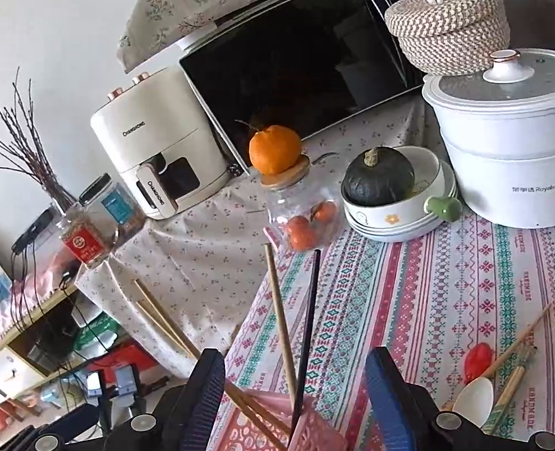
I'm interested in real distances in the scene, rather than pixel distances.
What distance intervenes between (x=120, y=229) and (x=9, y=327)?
2.066 ft

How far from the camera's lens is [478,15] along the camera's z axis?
0.294m

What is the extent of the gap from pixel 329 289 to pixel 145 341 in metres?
0.618

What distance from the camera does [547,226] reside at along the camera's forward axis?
0.328m

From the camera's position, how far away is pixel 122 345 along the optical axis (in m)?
0.984

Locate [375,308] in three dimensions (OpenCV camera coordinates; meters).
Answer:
(0.119, 0.100, 0.400)

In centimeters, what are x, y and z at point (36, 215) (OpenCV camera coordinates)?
(-81.4, -6.1, 96.6)

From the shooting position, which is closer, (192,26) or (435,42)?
(435,42)

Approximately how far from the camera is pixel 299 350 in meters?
0.405

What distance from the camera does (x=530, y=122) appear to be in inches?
10.33

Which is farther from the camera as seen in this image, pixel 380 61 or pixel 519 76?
pixel 380 61

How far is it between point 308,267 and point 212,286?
0.352 m

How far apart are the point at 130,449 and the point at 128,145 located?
67.3 cm

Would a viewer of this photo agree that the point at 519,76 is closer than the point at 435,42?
Yes

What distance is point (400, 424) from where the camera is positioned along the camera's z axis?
7.3 cm

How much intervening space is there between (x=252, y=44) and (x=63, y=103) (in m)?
0.631

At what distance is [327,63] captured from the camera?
0.551m

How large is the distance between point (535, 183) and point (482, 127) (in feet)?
0.286

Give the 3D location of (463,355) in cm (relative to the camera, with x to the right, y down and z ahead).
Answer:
(18.6, 12.6, 29.2)

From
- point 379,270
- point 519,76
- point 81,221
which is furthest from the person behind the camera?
point 81,221

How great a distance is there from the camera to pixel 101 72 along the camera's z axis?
0.786 metres

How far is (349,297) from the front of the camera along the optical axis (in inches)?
17.09

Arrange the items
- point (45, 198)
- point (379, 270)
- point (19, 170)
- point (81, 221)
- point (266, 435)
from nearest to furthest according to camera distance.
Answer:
point (266, 435)
point (379, 270)
point (81, 221)
point (19, 170)
point (45, 198)
